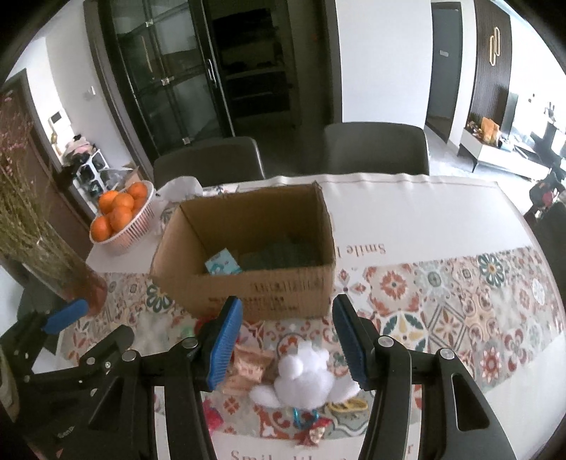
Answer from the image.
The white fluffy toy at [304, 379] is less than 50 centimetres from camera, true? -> yep
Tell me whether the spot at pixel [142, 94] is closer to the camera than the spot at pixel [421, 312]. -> nope
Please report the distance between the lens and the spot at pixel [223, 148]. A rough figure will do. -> Somewhere near 56 centimetres.
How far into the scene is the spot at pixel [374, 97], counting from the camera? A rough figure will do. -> Maybe 102 centimetres.
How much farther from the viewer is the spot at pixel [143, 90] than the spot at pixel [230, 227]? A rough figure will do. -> The spot at pixel [143, 90] sits 64 centimetres further back.
